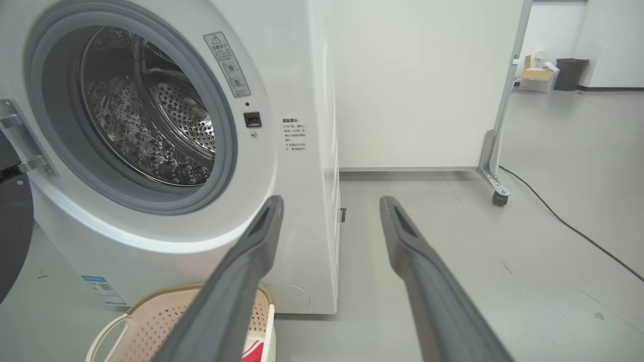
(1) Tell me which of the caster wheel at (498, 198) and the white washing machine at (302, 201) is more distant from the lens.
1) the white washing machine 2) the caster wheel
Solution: 2)
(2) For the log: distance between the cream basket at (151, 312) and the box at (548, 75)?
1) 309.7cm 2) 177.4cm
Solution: 1)
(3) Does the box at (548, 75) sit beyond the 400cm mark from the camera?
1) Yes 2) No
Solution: 2)
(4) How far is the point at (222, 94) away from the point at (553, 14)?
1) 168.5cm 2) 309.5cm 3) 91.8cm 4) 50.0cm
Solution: 2)
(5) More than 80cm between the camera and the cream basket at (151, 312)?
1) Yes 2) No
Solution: 2)
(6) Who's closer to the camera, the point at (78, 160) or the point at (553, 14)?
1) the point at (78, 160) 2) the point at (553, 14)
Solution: 1)
